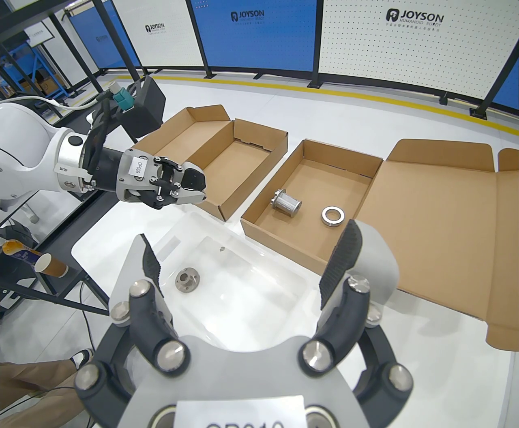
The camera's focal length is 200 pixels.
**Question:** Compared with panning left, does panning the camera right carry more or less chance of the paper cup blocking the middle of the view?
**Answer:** less

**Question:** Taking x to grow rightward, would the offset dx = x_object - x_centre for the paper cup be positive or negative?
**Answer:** negative

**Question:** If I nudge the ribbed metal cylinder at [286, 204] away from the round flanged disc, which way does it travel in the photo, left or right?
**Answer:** right

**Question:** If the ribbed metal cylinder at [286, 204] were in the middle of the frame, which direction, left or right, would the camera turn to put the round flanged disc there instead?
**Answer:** left

